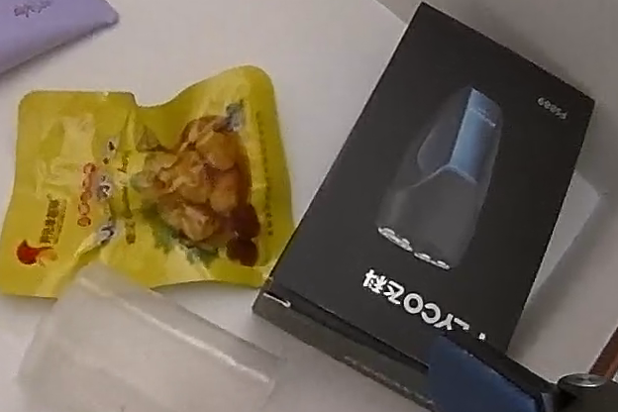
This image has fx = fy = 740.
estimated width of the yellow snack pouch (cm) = 7.0
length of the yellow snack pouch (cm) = 10.3
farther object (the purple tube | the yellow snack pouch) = purple tube
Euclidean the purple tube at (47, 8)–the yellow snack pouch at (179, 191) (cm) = 10.3
